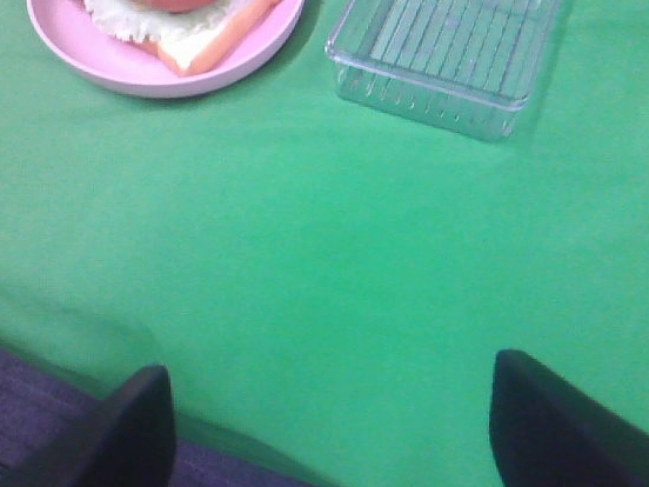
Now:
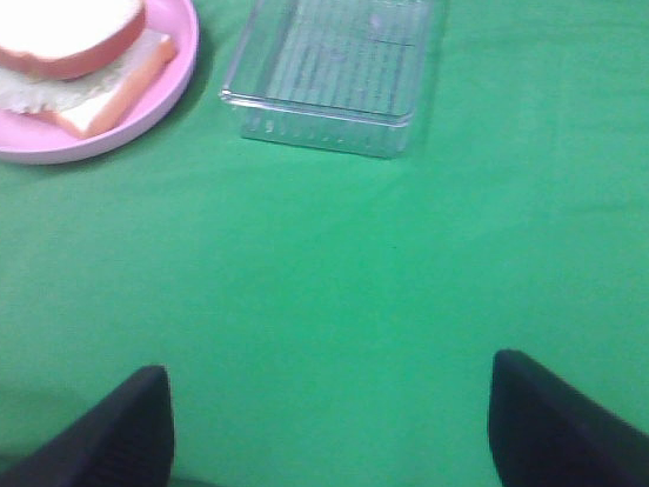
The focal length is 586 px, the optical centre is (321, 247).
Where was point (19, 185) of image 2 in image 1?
[116, 114]
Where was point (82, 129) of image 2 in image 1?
[183, 67]
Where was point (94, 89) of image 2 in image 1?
[198, 26]
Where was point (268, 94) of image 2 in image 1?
[373, 54]
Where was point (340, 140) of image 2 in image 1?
[442, 115]
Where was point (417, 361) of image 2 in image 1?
[489, 360]
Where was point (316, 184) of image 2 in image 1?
[410, 157]
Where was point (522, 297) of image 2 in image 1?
[611, 311]
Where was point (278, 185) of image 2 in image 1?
[370, 153]
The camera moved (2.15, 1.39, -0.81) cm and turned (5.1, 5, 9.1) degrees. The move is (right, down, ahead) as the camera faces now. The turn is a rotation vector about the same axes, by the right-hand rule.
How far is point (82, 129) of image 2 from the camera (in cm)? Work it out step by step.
In image 1: (183, 67)
Lens distortion: small
Corrected for the turn = (183, 67) rotated by (-5.1, -5, -9.1) degrees = (108, 147)
Disparity in x = 108 - 82 = 26 px
Pixels from centre = 108 - 321 = -213 px
Depth = (focal length · move right - pixels from centre · move ahead) / disparity = (586 · 2.15 - (-213) · (-0.81)) / 26 = (1259.9 - 172.53) / 26 = 1087.37 / 26 = 41.8 cm
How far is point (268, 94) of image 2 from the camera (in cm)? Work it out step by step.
In image 1: (373, 54)
Lens distortion: small
Corrected for the turn = (373, 54) rotated by (-5.1, -5, -9.1) degrees = (295, 109)
Disparity in x = 295 - 268 = 27 px
Pixels from centre = 295 - 321 = -26 px
Depth = (focal length · move right - pixels from centre · move ahead) / disparity = (586 · 2.15 - (-26) · (-0.81)) / 27 = (1259.9 - 21.06) / 27 = 1238.84 / 27 = 45.9 cm
